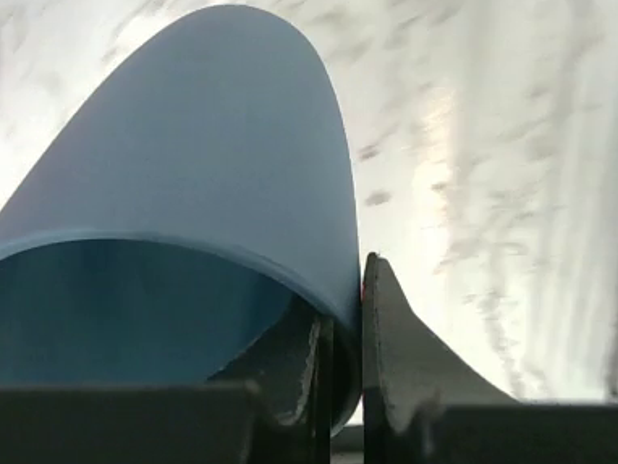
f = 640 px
Which would the camera see as farther away: the point at (128, 151) or the point at (565, 350)?
1) the point at (128, 151) 2) the point at (565, 350)
Answer:
2
What's the camera's distance to the point at (450, 227)?
1) 47 mm 2) 178 mm 3) 91 mm 4) 348 mm
Answer:
4
So how far away from us is the point at (528, 341) in this picture?
1) 562 mm 2) 375 mm
Answer:
2
Looking at this photo, what's the depth of the point at (586, 107)?
1) 517 mm 2) 137 mm 3) 214 mm 4) 332 mm
Answer:
4
What's nearer the camera in this picture, the point at (138, 126) or the point at (567, 33)?
1) the point at (567, 33) 2) the point at (138, 126)
Answer:
2
how far is it the point at (138, 126) to the point at (450, 227)
1) 162 mm 2) 255 mm
Answer:
2
